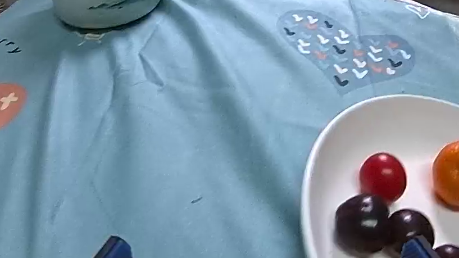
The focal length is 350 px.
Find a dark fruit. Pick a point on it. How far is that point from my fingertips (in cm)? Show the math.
Where the fingertips would meet: pixel (264, 231), depth ≈ 13.1 cm
Dark fruit: pixel (360, 220), depth ≈ 17.7 cm
Ahead = object depth − fingertip depth = 17.7 − 13.1 = 4.6 cm
Right of the fingertips ≈ 5.1 cm
Down from the fingertips ≈ 0.7 cm
Total distance = √(ahead² + right² + down²) = √(4.6² + 5.1² + 0.7²) = 6.9 cm
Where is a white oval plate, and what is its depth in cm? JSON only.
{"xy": [407, 126], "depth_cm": 26.2}
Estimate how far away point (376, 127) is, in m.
0.25
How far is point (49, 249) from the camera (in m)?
0.16
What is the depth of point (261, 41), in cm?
35.1
